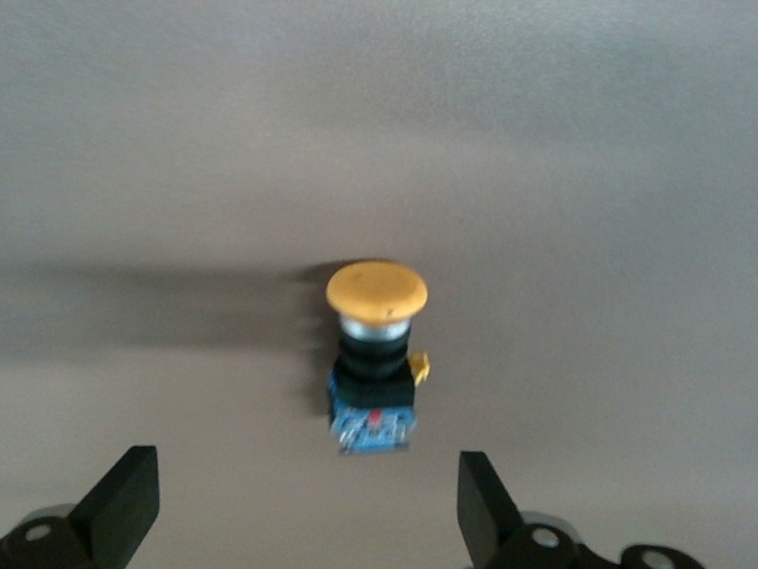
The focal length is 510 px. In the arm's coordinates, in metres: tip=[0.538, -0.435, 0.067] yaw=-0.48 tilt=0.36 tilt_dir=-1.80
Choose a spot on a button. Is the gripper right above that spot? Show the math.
Button: pixel (374, 358)
Going straight down, the gripper lands at: (301, 349)
Offset right in the picture ~ 0.029 m
Offset up in the picture ~ 0.013 m
Picture right, in the arm's axes = (cos(yaw), sin(yaw)) = (cos(-0.48), sin(-0.48)) = (0.887, -0.462)
Picture up, in the arm's axes = (-sin(yaw), cos(yaw)) = (0.462, 0.887)
Move = offset right * picture right + offset up * picture up = 0.029 * (0.887, -0.462) + 0.013 * (0.462, 0.887) = (0.032, -0.002) m
Target = tip + move = (0.538, -0.435) + (0.032, -0.002) = (0.570, -0.437) m
Distance to move = sqrt(0.032**2 + (-0.002)**2) = 0.032 m
Lined up (within 0.02 m)? 0.032 >= 0.02, so no
